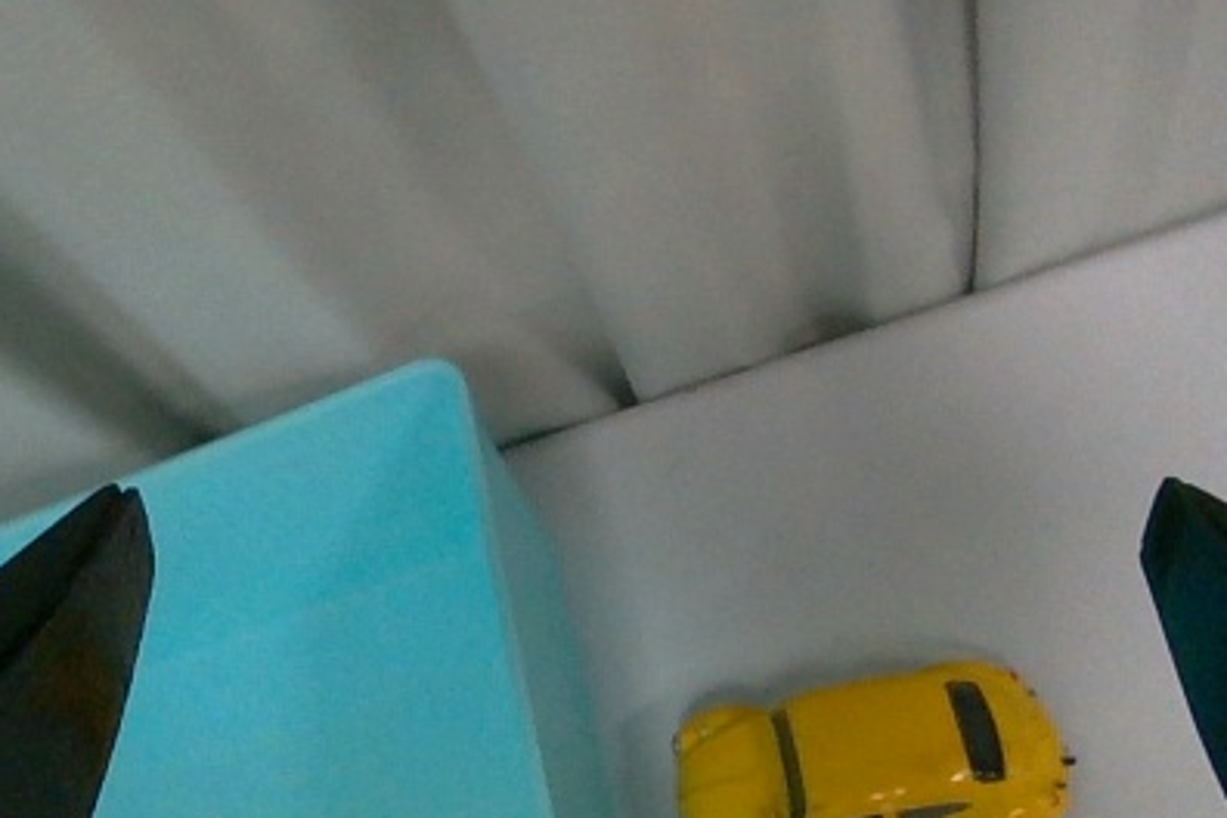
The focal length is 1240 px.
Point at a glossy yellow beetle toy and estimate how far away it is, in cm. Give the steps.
Location: (934, 760)
Edges: (683, 809), (1061, 739)
Span in the image = √((1061 − 683)² + (809 − 739)²) = 384 px
Real span ≈ 10.4 cm
Distance from the camera = focal length × real span ÷ span in the image = 1240 × 10.4 ÷ 384 = 33.6 cm
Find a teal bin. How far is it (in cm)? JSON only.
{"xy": [364, 773], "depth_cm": 40.3}
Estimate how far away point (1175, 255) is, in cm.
42.3
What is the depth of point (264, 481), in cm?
38.3
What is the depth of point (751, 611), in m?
0.40
